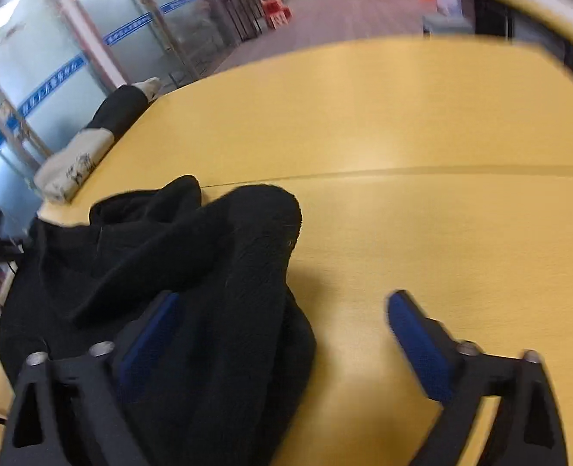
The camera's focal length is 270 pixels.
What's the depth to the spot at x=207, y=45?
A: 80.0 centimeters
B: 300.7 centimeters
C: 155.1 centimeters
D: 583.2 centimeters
B: 300.7 centimeters
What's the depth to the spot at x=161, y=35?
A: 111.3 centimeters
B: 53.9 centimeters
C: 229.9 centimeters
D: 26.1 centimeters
C: 229.9 centimeters
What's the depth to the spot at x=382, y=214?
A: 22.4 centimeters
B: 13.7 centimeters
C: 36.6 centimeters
A: 22.4 centimeters
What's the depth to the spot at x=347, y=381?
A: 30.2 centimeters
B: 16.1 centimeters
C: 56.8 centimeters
B: 16.1 centimeters
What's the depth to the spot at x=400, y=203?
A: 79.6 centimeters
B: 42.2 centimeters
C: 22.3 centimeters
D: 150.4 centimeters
C: 22.3 centimeters
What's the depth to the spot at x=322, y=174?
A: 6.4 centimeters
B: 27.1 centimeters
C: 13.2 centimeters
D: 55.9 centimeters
B: 27.1 centimeters
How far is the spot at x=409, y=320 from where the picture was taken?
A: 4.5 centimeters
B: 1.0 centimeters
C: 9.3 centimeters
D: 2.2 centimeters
C: 9.3 centimeters
